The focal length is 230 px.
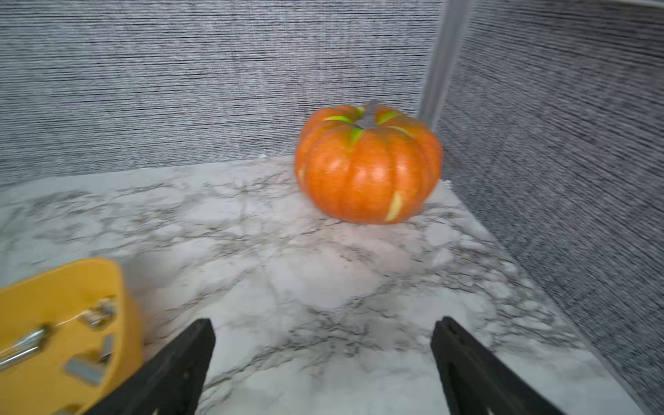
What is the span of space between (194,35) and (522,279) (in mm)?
609

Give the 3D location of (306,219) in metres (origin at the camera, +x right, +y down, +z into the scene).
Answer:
(-0.031, 0.026, 0.385)

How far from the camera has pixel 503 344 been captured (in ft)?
0.830

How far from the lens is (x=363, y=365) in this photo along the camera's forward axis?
24.0 centimetres

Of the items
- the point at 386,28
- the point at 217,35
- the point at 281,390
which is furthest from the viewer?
the point at 386,28

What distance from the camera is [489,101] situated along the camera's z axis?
1.282 ft

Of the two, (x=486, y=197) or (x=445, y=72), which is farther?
(x=445, y=72)

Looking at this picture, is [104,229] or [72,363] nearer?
[72,363]

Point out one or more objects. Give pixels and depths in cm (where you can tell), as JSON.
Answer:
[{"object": "box", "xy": [43, 287]}, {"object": "orange pumpkin", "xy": [366, 168], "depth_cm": 28.9}]

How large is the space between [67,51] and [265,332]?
51.3 cm

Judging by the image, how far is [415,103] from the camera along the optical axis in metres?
0.543

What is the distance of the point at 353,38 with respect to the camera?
443 mm

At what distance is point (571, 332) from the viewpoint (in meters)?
0.260

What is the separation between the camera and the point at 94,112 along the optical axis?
0.425 metres

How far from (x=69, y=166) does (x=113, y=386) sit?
497mm

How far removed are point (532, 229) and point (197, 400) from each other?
0.434m

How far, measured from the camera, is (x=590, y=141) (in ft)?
0.884

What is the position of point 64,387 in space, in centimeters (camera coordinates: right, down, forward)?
(-25.4, 16.9, 22.6)
